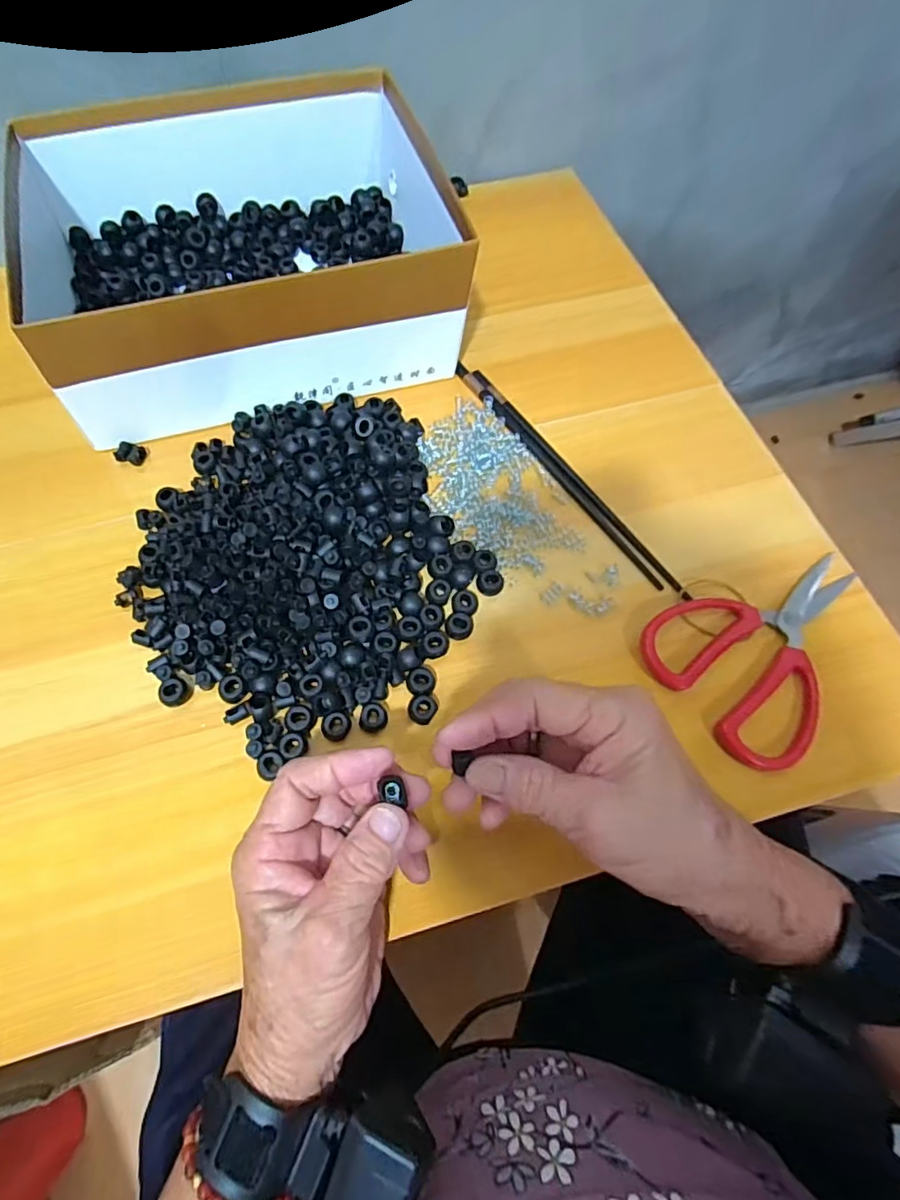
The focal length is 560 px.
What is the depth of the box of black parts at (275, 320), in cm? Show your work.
Edges: (8, 302), (472, 226)
Real size across the line of sight ≈ 36.0 cm
Size in the image = √((472 - 8)² + (302 - 226)²) = 470 px
Depth = focal length × real size / size in the image = 560 × 36.0 / 470 = 42.9 cm
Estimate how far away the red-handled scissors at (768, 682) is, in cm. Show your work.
Edges: (642, 663), (856, 577)
Real size across the line of sight ≈ 14.8 cm
Size in the image = √((856 - 642)² + (663 - 577)²) = 231 px
Depth = focal length × real size / size in the image = 560 × 14.8 / 231 = 35.9 cm
